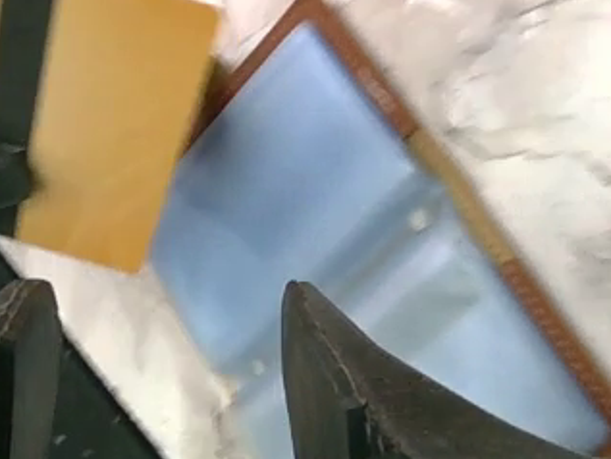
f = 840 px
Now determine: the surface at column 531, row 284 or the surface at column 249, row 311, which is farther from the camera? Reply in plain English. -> The surface at column 249, row 311, it's more distant.
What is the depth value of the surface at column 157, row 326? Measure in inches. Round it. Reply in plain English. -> Close to 12 in.
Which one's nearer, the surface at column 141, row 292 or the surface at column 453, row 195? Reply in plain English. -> The surface at column 453, row 195 is in front.
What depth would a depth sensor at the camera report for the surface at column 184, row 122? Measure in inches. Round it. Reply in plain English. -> It's roughly 7 in from the lens.
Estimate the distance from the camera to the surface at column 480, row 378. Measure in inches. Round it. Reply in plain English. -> I'd say 8 in.
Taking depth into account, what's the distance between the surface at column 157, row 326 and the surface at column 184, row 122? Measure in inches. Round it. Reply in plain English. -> Around 5 in, point to point.
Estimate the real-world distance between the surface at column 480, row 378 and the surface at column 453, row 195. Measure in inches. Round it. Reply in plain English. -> About 2 in.
